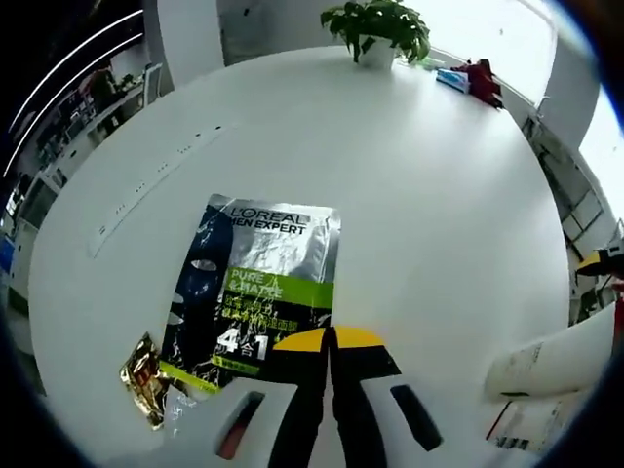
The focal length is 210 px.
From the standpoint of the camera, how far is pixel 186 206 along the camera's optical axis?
176 millimetres

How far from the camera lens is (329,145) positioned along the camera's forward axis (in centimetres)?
22.2

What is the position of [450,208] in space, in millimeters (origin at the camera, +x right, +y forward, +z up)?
(136, 175, 26)

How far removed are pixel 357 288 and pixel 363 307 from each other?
0.047 feet

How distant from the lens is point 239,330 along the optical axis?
0.115 metres

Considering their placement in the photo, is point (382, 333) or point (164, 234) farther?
point (164, 234)

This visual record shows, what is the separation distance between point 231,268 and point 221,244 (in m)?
0.023

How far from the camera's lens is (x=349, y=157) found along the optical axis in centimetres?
21.0

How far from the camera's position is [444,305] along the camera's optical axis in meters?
0.125

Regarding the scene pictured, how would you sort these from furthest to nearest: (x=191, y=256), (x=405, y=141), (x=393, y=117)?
(x=393, y=117) → (x=405, y=141) → (x=191, y=256)

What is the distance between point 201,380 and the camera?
94mm

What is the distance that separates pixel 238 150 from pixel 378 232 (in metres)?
0.185

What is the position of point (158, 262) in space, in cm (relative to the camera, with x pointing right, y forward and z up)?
(-14.1, 14.4, -2.6)

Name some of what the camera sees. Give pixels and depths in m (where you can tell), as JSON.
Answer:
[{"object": "white table", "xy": [419, 195], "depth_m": 0.182}, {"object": "small gold packet", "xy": [145, 378]}, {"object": "potted plant", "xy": [378, 28]}]

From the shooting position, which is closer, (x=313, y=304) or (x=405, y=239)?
(x=313, y=304)

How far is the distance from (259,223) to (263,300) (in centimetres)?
6.1

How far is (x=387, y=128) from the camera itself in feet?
0.828

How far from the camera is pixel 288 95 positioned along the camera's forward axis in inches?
12.67
